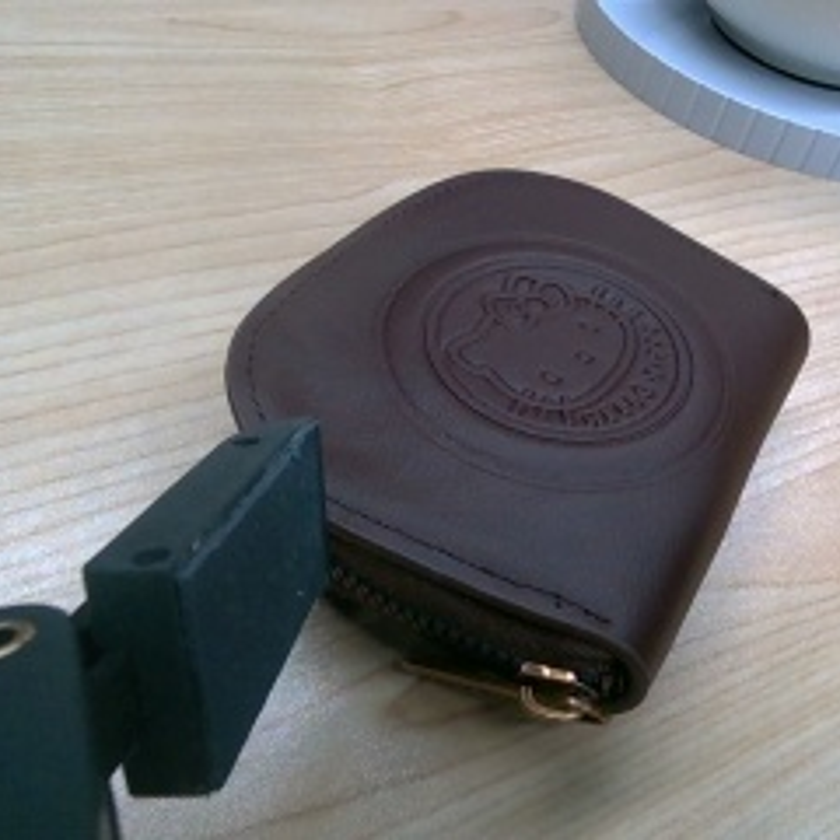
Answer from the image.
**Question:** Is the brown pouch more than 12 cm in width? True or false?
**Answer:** false

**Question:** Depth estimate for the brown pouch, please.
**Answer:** approximately 12.4 cm

